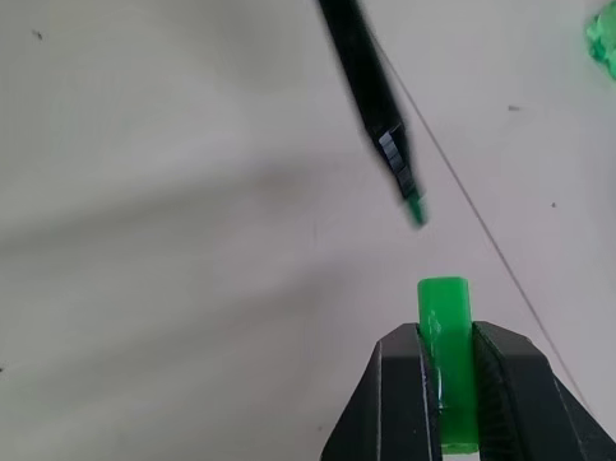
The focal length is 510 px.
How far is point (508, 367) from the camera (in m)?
0.074
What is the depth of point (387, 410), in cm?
6.8
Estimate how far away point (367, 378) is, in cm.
7.5
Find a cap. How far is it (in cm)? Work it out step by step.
Pixel: (447, 330)
Endpoints: (441, 276), (458, 452)
Apparent span = sqrt((458 - 441)^2 + (452 - 276)^2) = 177 px
Physical span: about 3.3 cm
Distance = focal length * physical span / apparent span = 510 * 3.3 / 177 = 9.5 cm
